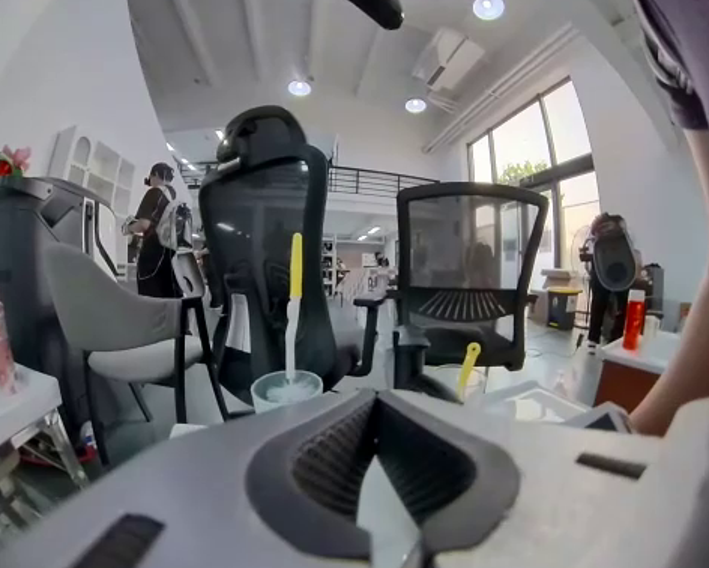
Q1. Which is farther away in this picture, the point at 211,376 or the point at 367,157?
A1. the point at 367,157

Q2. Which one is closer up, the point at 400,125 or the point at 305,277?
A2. the point at 305,277

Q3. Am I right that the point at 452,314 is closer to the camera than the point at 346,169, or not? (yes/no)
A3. yes

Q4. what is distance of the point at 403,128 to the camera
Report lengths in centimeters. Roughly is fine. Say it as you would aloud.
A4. five hundred forty-one centimetres

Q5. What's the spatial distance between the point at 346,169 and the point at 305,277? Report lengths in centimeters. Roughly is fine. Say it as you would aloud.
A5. five hundred seventy-two centimetres

